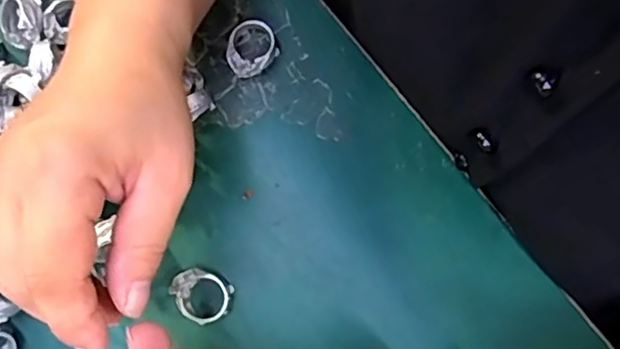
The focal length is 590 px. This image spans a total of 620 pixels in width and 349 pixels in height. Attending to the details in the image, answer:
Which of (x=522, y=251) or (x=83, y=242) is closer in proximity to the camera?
(x=83, y=242)

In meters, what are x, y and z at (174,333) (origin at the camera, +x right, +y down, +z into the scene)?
(-0.068, 0.079, 0.297)

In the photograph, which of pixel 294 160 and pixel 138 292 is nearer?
pixel 138 292

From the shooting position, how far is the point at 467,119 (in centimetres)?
24.1

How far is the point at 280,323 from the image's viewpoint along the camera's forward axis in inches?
11.77

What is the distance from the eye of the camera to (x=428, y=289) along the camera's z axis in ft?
0.986

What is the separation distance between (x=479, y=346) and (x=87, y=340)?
0.187 m

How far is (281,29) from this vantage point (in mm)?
324

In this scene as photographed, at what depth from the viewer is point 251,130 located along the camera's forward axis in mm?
318

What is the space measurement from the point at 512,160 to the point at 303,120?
0.121 meters

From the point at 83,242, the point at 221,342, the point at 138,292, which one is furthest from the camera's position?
the point at 221,342

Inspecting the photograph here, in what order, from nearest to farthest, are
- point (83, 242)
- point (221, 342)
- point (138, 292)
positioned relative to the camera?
point (83, 242)
point (138, 292)
point (221, 342)

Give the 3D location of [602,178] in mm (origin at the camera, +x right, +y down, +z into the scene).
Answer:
(102, 1, 207)

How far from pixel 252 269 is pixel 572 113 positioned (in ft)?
0.571

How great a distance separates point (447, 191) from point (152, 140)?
16.0 centimetres

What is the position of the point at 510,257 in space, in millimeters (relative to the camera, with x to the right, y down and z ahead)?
(103, 43, 305)

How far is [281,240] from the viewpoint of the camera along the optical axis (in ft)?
1.013

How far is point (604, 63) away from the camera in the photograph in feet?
0.611

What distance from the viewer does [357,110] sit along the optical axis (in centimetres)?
31.7

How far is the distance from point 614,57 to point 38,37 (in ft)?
0.904

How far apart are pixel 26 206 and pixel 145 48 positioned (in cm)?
7.6

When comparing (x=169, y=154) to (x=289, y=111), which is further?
(x=289, y=111)

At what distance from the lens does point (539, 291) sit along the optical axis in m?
0.302
